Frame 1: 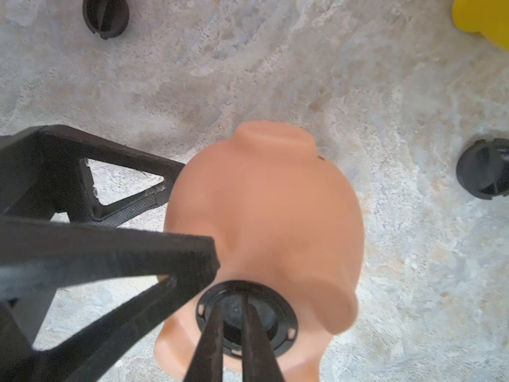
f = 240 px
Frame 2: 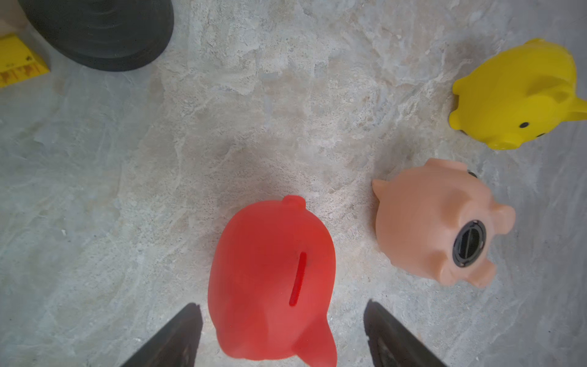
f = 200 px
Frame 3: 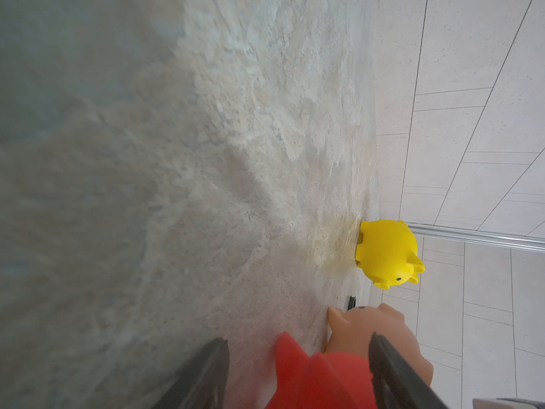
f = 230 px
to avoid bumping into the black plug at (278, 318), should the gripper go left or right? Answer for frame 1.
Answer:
Left.
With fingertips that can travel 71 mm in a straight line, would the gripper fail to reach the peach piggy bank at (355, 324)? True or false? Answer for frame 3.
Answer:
True.
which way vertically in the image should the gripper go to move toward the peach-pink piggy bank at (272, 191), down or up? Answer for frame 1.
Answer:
Up.
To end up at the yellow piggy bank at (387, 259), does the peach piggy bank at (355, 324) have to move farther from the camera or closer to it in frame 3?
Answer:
Farther.
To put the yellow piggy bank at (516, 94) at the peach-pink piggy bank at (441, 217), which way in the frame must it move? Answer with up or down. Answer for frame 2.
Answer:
Down.
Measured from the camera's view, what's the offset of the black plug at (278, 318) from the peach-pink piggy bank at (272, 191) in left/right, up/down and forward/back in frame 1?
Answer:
Right 2 mm; down 47 mm; back 1 mm.
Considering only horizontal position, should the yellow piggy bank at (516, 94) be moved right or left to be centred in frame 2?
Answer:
Left.
